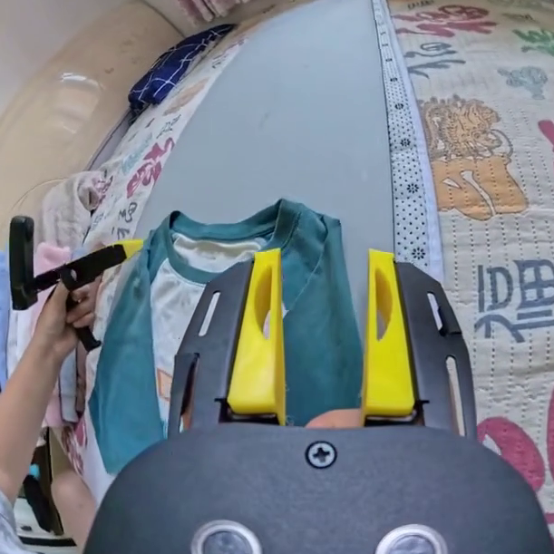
pixel (505, 175) observed depth: 16.5 cm
pixel (355, 297) or pixel (318, 163) in front: pixel (355, 297)
which nearer pixel (122, 313) vs pixel (404, 185): pixel (404, 185)
nearest pick (pixel (492, 333), pixel (399, 48)): pixel (492, 333)
